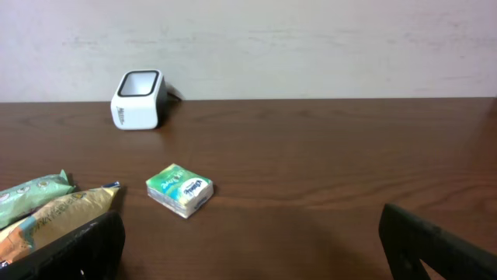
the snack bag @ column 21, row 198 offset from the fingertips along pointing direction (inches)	6.5
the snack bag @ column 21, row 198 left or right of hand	left
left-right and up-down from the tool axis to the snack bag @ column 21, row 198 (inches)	10.5 left, 4.5 down
